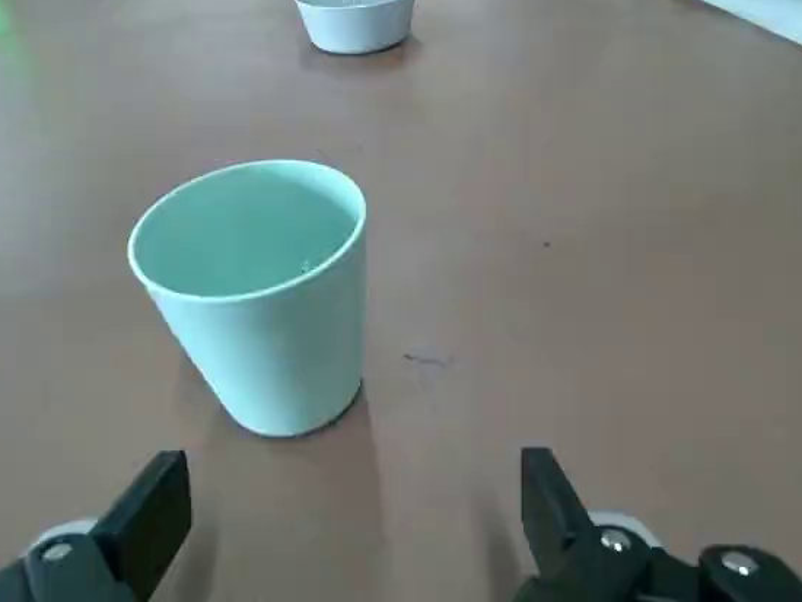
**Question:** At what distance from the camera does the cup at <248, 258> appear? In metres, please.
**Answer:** 0.222 m

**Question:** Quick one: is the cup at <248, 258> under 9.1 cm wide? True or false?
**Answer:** true

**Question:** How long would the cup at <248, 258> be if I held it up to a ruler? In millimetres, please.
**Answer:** 98 mm

